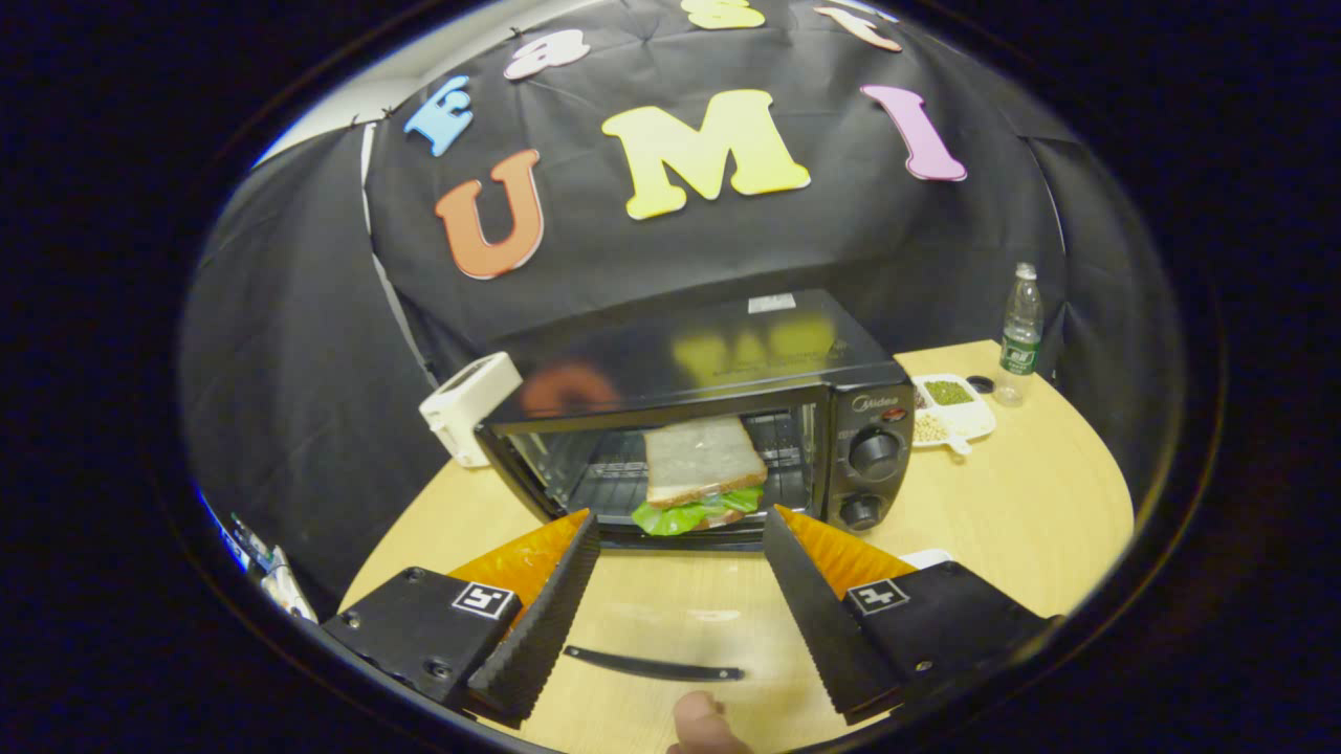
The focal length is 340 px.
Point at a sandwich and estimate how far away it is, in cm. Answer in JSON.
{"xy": [705, 464], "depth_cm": 32.2}
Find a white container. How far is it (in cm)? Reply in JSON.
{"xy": [477, 389], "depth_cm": 51.6}
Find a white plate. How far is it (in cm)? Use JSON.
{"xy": [961, 425], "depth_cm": 32.1}
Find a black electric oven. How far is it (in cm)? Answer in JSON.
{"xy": [770, 359], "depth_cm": 24.4}
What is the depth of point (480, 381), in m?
0.53
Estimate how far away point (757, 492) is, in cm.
29.7
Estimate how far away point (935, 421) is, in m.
0.35
